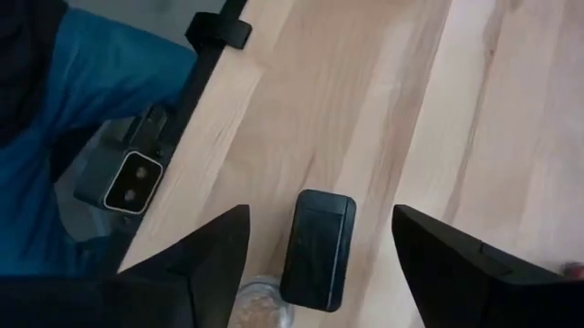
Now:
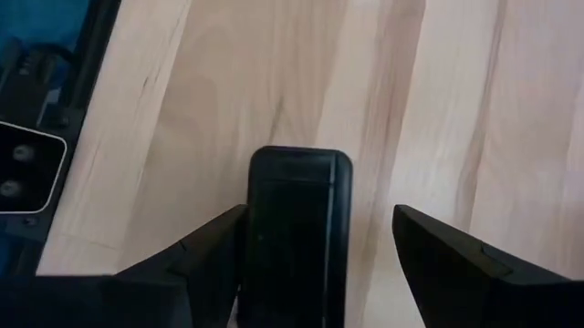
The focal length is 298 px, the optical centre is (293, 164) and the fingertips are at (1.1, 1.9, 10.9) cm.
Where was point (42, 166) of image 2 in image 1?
[147, 182]
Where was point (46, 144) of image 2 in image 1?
[153, 168]
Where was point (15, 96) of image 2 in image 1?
[142, 135]
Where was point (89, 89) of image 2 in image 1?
[179, 134]
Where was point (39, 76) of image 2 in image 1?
[156, 123]
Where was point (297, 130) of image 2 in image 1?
[322, 180]
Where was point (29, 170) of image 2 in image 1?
[141, 184]
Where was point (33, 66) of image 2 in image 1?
[154, 117]
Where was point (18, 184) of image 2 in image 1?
[134, 193]
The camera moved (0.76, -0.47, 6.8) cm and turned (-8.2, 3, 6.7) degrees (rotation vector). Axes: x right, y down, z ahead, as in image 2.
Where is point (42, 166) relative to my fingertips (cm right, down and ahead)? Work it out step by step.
In image 1: (147, 182)
Lens distortion: small
With the camera's turn undone = (147, 182) rotated by (8.2, -3, -6.7) degrees = (128, 158)
Disparity in x = 128 - 42 = 86 px
Pixels from centre = 128 - 293 = -165 px
Depth = (focal length × move right - pixels from centre × move ahead) / disparity = (298 × 0.76 - (-165) × 6.8) / 86 = (226.48 - (-1122)) / 86 = 1348.48 / 86 = 15.7 cm
Right of the camera ≈ -13.4 cm
Down from the camera ≈ 0.1 cm
From the fingertips = (right, down, depth) - fingertips = (-13.4, 0.1, 15.7) - (1.1, 1.9, 10.9) = (-14.5, -1.8, 4.8) cm
If I closed now, would that point be between the fingertips? no
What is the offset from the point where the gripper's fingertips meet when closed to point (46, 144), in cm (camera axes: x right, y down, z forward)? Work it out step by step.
In image 1: (153, 168)
Lens distortion: small
With the camera's turn undone = (153, 168) rotated by (8.2, -3, -6.7) degrees = (132, 143)
Disparity in x = 132 - 46 = 86 px
Pixels from centre = 132 - 293 = -161 px
Depth = (focal length × move right - pixels from centre × move ahead) / disparity = (298 × 0.76 - (-161) × 6.8) / 86 = (226.48 - (-1094.8)) / 86 = 1321.28 / 86 = 15.4 cm
Right of the camera ≈ -13.0 cm
Down from the camera ≈ -1.0 cm
From the fingertips = (right, down, depth) - fingertips = (-13.0, -1.0, 15.4) - (1.1, 1.9, 10.9) = (-14.1, -2.9, 4.5) cm
If I closed now, would that point be between the fingertips? no
